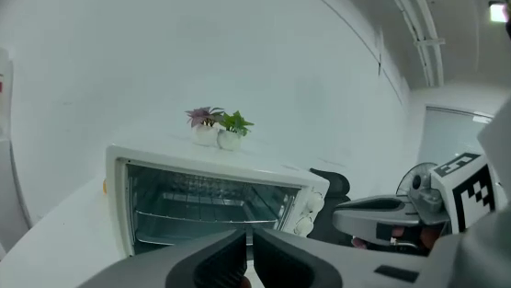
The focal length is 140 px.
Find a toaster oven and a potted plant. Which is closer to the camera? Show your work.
Toaster oven: at (173, 190), depth: about 43.0 cm
Potted plant: at (204, 118), depth: about 26.5 cm
Comparison: 26.5 < 43.0
Answer: potted plant
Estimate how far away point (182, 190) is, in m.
0.44
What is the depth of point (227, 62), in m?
0.52
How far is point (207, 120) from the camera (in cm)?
27.3
